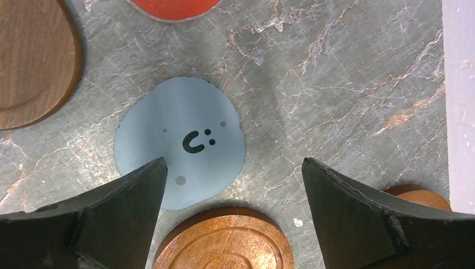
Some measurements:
Would you need to slide right to line up with the orange-brown ringed coaster located at column 411, row 193?
yes
How much more forward travel do the fingers need to be level with the blue-grey coaster located at column 178, row 126? I need it in inches.
roughly 0.8 in
Which way is the blue-grey coaster located at column 178, row 126 from the gripper, left or right?
left
